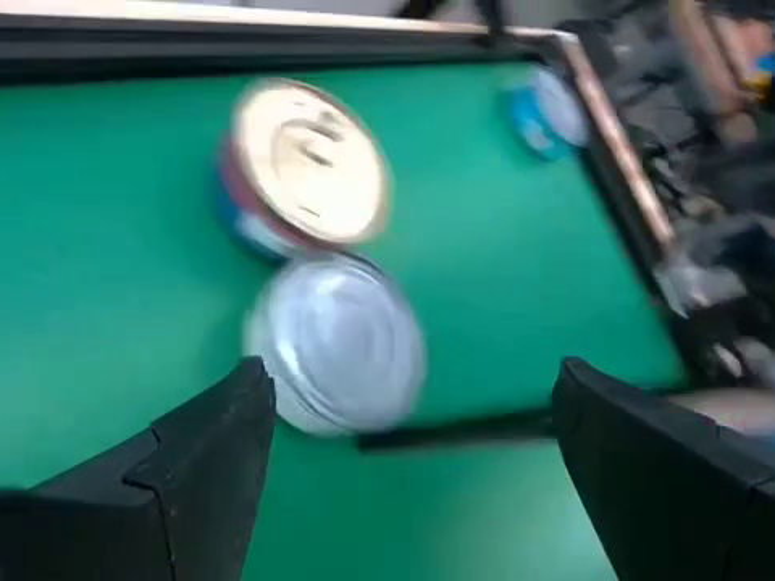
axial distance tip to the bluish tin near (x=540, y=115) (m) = 0.41
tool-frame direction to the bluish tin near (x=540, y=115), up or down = up
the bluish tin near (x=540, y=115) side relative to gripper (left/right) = right
